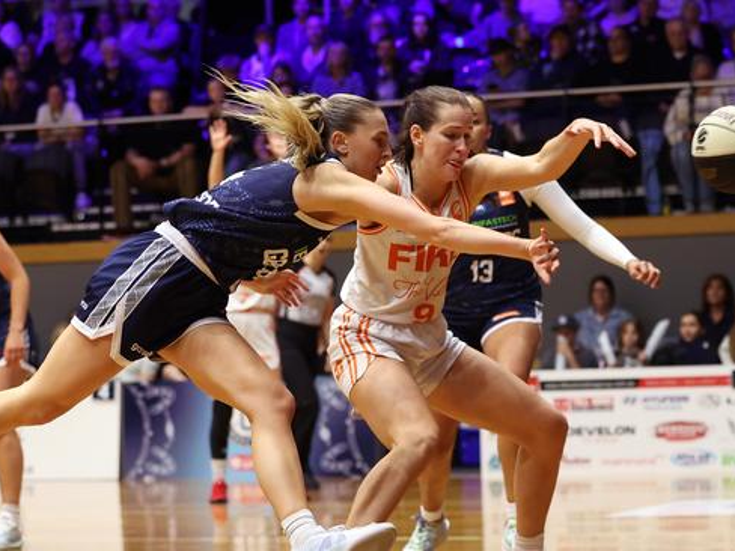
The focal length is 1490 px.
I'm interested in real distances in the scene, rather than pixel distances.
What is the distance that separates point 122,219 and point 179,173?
0.79 m

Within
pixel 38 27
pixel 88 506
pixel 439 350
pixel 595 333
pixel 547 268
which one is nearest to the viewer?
pixel 547 268

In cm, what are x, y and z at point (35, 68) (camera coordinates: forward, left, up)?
(1463, 328, 205)

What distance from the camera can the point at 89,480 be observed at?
39.0 feet

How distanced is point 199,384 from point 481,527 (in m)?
3.07

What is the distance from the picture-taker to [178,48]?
1455 centimetres

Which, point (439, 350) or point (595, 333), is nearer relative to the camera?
point (439, 350)

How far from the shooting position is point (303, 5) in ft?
46.8

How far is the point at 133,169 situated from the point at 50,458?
276 centimetres

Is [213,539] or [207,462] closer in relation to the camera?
[213,539]

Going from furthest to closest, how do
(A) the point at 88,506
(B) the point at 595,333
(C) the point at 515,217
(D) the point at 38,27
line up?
(D) the point at 38,27, (B) the point at 595,333, (A) the point at 88,506, (C) the point at 515,217

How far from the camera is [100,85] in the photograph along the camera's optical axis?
14.2 metres

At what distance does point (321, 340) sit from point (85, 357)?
23.0ft

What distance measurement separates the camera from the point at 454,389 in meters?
4.87

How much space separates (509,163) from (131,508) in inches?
201

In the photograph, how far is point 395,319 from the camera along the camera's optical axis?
4.88 metres

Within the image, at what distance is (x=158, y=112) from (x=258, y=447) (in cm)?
947

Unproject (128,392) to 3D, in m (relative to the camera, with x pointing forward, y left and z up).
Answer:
(12.13, 1.95, -0.96)

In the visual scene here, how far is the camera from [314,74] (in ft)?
44.6

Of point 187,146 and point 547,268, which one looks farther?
point 187,146

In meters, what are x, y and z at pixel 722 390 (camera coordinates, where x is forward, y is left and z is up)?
(10.75, -2.55, -0.83)

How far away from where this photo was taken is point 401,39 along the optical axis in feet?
44.1

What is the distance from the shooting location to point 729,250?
12675 millimetres
